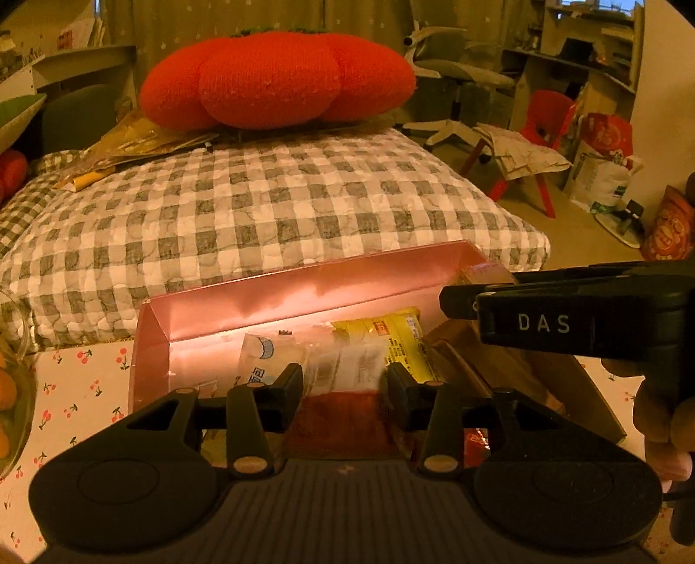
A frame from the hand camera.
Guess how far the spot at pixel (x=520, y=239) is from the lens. 28.5 cm
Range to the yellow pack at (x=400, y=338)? 19.7 cm
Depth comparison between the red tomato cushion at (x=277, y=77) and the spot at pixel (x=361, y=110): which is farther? the spot at pixel (x=361, y=110)
